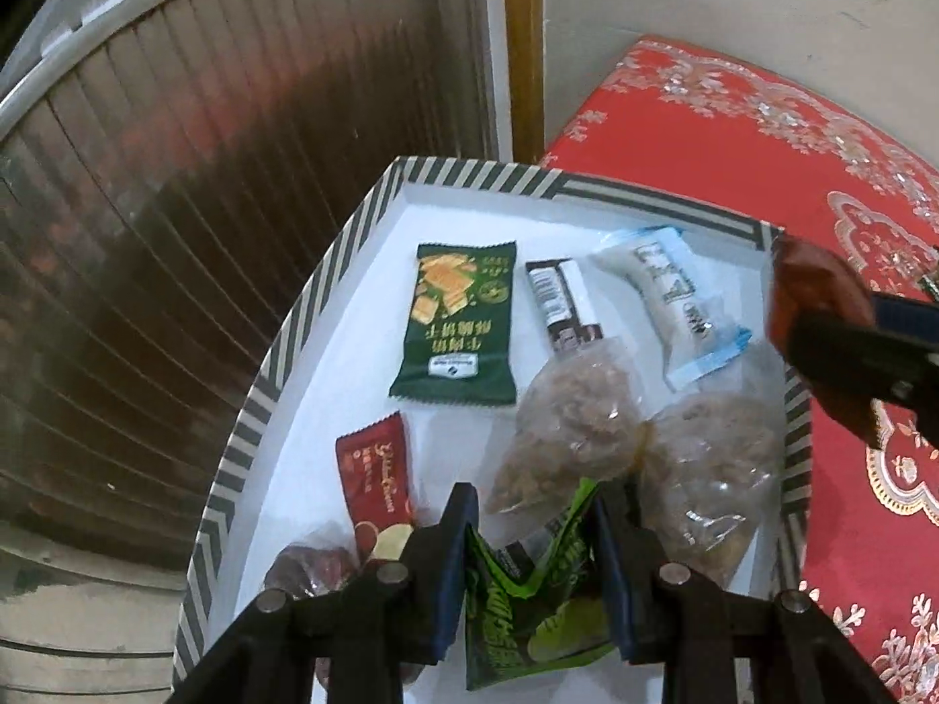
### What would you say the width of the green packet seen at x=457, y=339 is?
The green packet seen at x=457, y=339: about 4.8 centimetres.

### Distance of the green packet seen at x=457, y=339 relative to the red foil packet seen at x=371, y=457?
Roughly 6.3 centimetres in a straight line.

